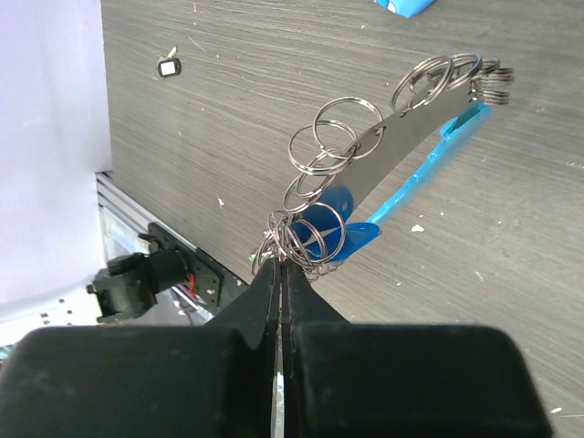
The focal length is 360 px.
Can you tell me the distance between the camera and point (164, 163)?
1.885 feet

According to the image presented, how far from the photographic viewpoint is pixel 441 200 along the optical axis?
308 millimetres

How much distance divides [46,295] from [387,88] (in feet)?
1.625

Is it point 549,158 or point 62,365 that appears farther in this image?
point 549,158

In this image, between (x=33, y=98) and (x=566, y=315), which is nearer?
(x=566, y=315)

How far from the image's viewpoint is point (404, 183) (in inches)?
12.72

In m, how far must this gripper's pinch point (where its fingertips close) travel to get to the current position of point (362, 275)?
0.251

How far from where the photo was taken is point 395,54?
0.979ft

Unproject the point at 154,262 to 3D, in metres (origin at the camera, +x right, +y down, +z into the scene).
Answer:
(-0.207, 0.062, 0.560)

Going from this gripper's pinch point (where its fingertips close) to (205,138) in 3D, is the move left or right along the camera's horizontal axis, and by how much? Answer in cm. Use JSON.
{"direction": "left", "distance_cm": 10.9}

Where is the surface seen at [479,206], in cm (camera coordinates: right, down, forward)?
(15.6, -1.3, 28.9)

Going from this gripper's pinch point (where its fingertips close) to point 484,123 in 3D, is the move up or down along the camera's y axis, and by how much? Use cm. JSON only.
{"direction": "up", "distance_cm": 9.2}

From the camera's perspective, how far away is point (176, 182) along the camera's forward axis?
56.7cm

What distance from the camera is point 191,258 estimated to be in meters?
0.585

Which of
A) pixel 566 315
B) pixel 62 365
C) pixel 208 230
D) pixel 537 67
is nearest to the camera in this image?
pixel 62 365

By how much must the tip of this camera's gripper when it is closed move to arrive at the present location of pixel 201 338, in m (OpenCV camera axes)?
(-0.006, -0.007, -0.116)

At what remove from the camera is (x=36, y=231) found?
71.0 cm

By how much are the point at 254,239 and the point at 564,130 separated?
1.136 feet

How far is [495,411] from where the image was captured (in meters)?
0.030

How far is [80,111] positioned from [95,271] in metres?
0.377

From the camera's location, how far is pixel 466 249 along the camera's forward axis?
1.001ft

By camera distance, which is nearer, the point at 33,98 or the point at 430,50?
the point at 430,50

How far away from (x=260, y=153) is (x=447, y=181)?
0.218 meters

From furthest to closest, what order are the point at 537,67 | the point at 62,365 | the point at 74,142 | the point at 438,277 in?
the point at 74,142 → the point at 438,277 → the point at 537,67 → the point at 62,365

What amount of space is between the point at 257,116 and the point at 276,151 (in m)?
0.047

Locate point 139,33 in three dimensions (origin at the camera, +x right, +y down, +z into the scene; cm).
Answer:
(-21.8, -27.9, 52.2)

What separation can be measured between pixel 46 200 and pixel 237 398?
0.807 meters
